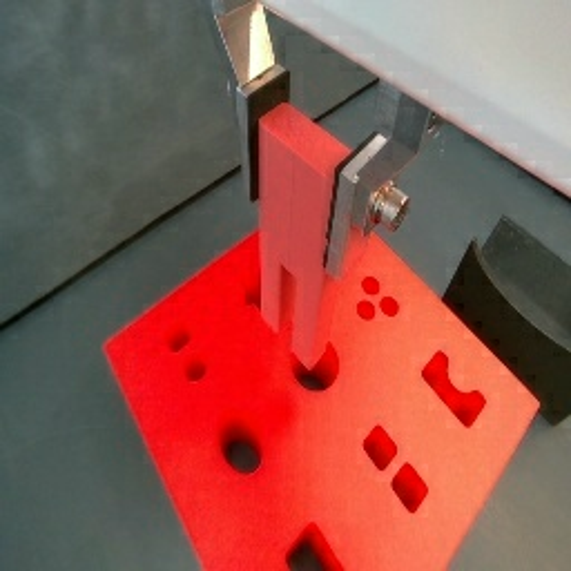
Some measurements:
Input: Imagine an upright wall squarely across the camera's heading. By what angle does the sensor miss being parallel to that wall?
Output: 53°
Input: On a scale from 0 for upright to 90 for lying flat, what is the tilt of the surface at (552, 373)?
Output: 1°
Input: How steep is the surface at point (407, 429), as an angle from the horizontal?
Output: 1°
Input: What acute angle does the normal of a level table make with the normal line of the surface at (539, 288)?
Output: 50°
